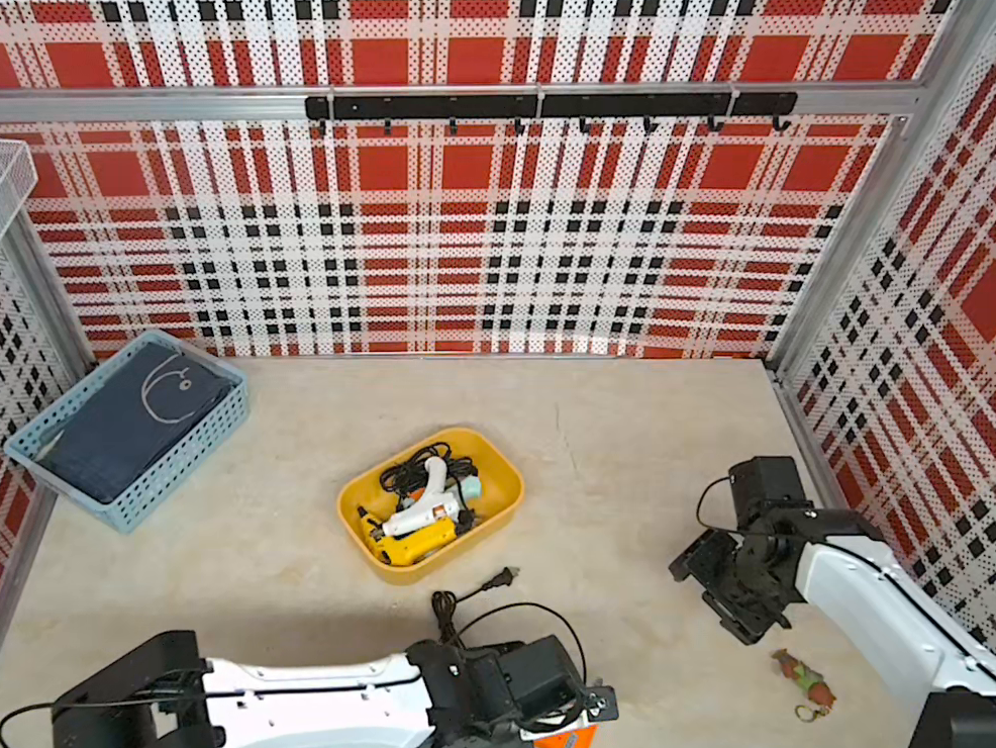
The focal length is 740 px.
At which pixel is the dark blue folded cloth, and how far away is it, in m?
(160, 391), 1.093 m
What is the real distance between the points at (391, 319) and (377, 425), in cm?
19.9
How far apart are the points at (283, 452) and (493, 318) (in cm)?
42.2
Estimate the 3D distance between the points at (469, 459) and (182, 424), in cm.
40.9
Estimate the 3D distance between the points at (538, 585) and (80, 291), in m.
0.839
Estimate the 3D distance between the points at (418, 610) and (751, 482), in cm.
43.5
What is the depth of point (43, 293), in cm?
111.4
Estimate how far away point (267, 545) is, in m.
1.029
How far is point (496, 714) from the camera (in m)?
0.604
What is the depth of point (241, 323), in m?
1.245
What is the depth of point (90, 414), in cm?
110.0
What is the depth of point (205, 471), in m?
1.093
